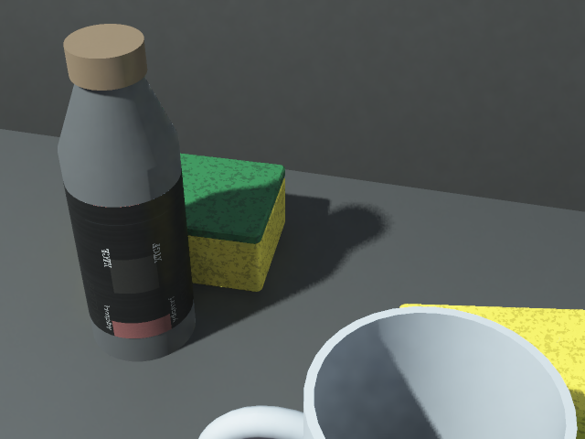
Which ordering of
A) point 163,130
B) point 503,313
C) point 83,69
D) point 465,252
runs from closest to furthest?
point 83,69, point 163,130, point 503,313, point 465,252

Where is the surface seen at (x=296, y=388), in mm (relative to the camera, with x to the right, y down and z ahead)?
(2, 75, 379)

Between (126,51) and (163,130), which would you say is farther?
(163,130)

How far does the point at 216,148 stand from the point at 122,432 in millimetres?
495

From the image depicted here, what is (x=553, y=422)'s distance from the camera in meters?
0.255

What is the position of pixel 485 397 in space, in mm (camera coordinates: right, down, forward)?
(65, 60, 288)

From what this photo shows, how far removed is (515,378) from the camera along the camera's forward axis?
0.894ft

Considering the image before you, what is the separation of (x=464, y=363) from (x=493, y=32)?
46.4 cm

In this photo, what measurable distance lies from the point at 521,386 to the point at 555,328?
105 mm

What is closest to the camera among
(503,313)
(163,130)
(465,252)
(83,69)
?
(83,69)

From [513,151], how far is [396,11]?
164 mm

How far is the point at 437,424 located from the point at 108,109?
169 mm

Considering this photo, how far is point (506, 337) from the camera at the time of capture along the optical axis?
268mm

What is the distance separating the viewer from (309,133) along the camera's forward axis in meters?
0.791

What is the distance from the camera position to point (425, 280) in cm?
43.7

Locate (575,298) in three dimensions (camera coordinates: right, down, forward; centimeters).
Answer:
(14.2, 4.0, 42.6)

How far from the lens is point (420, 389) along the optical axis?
29.8cm

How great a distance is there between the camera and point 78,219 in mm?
350

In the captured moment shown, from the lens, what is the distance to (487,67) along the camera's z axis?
2.328 feet

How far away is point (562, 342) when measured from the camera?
36.1cm

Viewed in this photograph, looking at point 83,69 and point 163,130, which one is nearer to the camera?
point 83,69

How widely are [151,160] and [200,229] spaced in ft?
0.270

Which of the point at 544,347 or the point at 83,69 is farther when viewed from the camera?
the point at 544,347
